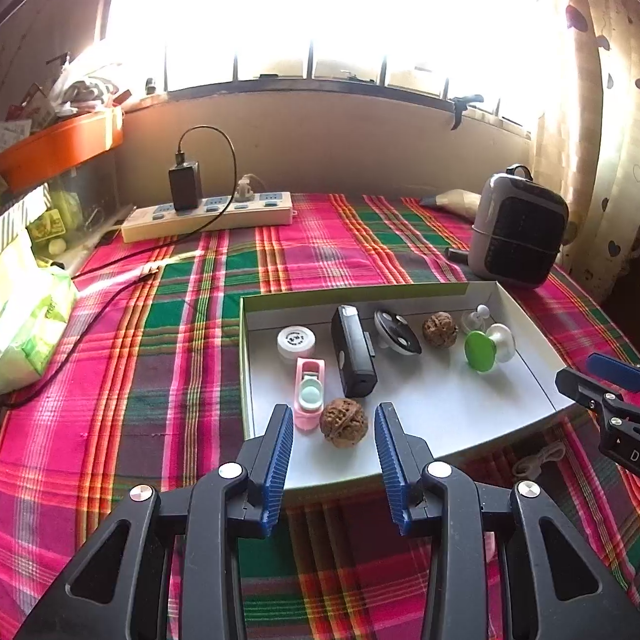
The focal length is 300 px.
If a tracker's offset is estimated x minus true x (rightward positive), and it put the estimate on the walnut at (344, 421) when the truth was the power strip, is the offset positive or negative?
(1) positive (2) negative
1
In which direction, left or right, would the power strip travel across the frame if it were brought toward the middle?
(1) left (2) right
2
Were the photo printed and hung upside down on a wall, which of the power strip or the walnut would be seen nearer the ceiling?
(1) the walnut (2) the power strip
1
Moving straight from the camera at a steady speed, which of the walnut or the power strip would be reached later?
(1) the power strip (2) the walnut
1
